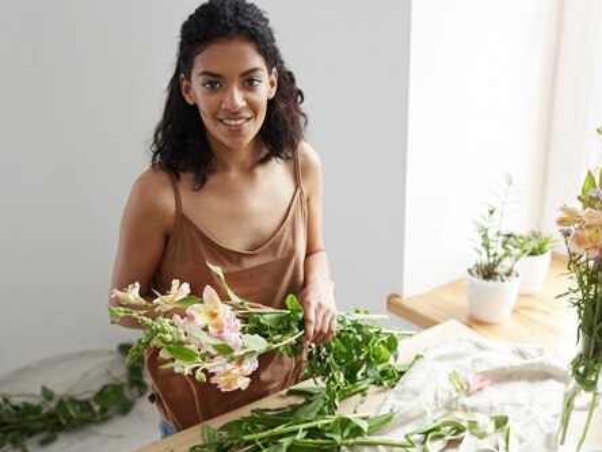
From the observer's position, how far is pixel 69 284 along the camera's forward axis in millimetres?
2093

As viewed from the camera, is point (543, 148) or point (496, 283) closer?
point (496, 283)

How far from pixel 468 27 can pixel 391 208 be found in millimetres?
428

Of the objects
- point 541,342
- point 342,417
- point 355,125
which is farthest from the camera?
point 355,125

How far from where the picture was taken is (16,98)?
1847mm

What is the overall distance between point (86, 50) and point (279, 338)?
4.16 ft

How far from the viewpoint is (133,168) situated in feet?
6.77

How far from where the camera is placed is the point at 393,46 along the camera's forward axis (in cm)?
144

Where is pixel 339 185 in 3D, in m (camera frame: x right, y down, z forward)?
(0.10, -0.11, 1.77)

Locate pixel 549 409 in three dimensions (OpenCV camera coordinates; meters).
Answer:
(0.35, 0.26, 0.95)

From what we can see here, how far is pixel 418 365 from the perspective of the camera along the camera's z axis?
104 centimetres

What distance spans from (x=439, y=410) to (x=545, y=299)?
73 centimetres

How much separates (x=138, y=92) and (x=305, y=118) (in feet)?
3.11

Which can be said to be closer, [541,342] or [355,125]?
[541,342]

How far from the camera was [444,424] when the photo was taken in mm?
909

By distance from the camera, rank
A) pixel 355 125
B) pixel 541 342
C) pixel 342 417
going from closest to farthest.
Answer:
1. pixel 342 417
2. pixel 541 342
3. pixel 355 125

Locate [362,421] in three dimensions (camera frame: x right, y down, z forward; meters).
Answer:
(0.08, 0.26, 0.90)

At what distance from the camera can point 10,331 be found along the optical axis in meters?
2.06

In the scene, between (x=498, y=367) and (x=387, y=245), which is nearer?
(x=498, y=367)

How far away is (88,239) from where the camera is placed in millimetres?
2071

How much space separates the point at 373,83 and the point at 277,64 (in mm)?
545

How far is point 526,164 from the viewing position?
1.69 meters

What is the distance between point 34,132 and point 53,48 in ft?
0.77
